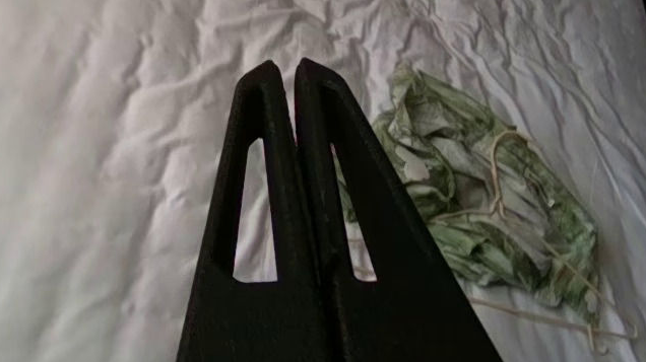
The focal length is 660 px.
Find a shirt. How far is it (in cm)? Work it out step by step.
Pixel: (473, 196)
Edges: (391, 87), (599, 335)
Size in pixels = √((599 - 391)² + (335 - 87)²) = 324 px
Actual size ≈ 38.5 cm
Depth = focal length × actual size / size in pixels = 660 × 38.5 / 324 = 78.4 cm
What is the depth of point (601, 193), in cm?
90.5
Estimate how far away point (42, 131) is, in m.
0.693
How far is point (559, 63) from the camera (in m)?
1.048
